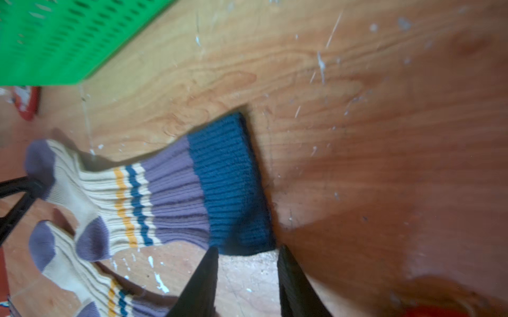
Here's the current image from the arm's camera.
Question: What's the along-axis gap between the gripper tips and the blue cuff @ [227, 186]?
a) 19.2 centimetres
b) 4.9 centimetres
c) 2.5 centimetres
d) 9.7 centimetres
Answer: c)

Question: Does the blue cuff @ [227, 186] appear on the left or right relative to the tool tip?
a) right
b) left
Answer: b)

